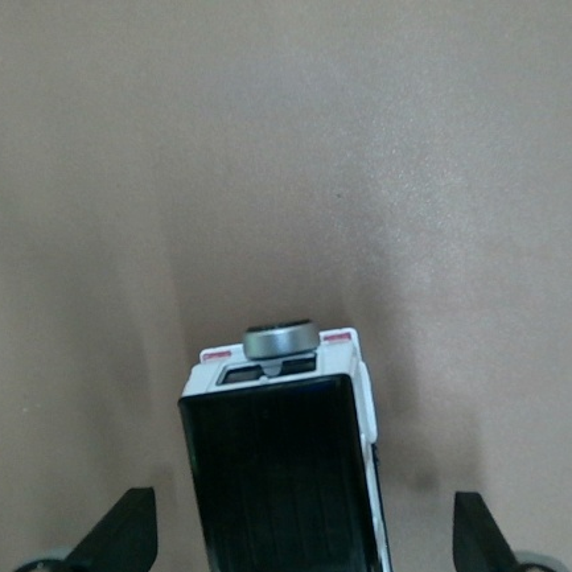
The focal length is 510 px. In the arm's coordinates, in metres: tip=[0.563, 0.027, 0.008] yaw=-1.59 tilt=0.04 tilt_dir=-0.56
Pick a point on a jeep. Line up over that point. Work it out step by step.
Jeep: pixel (282, 489)
Where the gripper would land: (310, 505)
Offset right in the picture ~ -0.005 m
Offset up in the picture ~ 0.022 m
Picture right, in the arm's axes = (cos(yaw), sin(yaw)) = (cos(-1.59), sin(-1.59)) = (-0.019, -1.000)
Picture up, in the arm's axes = (-sin(yaw), cos(yaw)) = (1.000, -0.019)
Move = offset right * picture right + offset up * picture up = -0.005 * (-0.019, -1.000) + 0.022 * (1.000, -0.019) = (0.022, 0.005) m
New position = tip + move = (0.563, 0.027) + (0.022, 0.005) = (0.585, 0.032) m
Length of the move = sqrt(0.022**2 + 0.005**2) = 0.023 m
Already lined up (within 0.02 m)? 0.023 >= 0.02, so no
